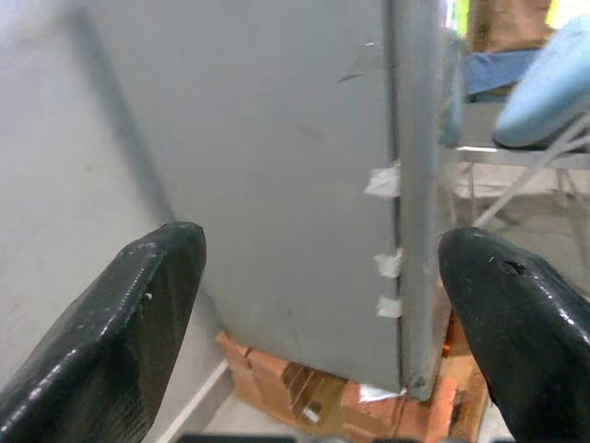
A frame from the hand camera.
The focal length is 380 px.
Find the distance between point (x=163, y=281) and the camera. 7.1cm
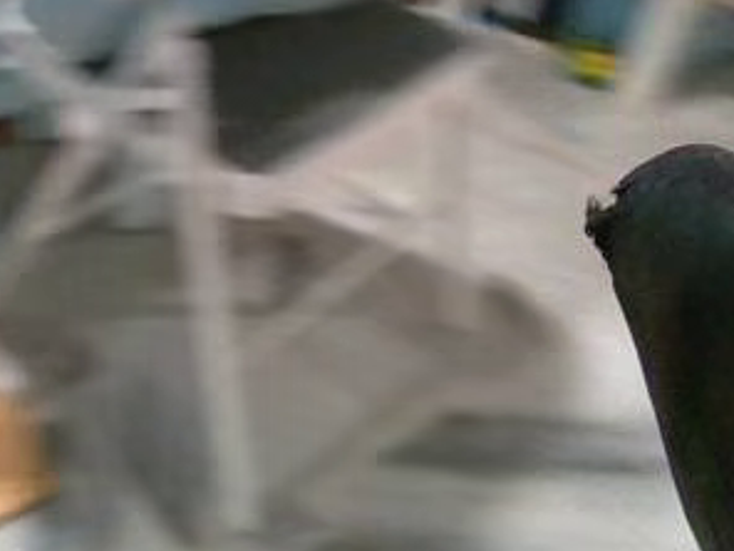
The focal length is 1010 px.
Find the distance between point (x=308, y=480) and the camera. 104.7cm
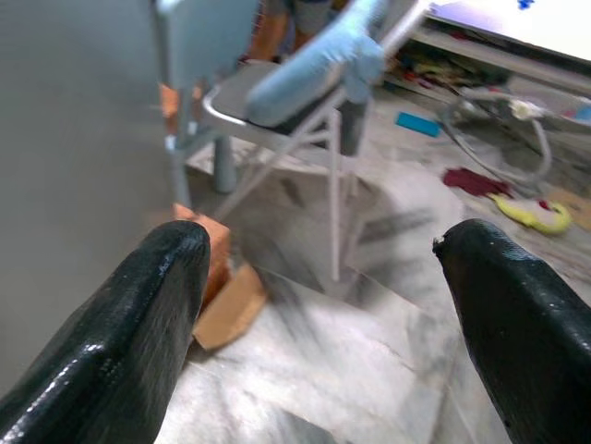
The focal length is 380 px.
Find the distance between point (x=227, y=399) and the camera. 78.2cm
